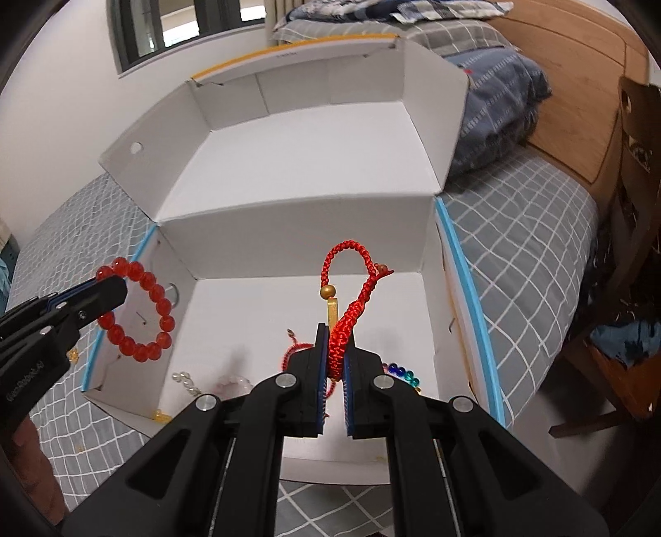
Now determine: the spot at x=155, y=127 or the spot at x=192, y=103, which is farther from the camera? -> Probably the spot at x=192, y=103.
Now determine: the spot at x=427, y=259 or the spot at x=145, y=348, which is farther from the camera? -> Probably the spot at x=427, y=259.
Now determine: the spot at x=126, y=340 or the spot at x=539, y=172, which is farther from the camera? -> Probably the spot at x=539, y=172.
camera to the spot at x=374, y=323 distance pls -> 277 millimetres.
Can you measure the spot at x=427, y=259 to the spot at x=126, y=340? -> approx 292 millimetres
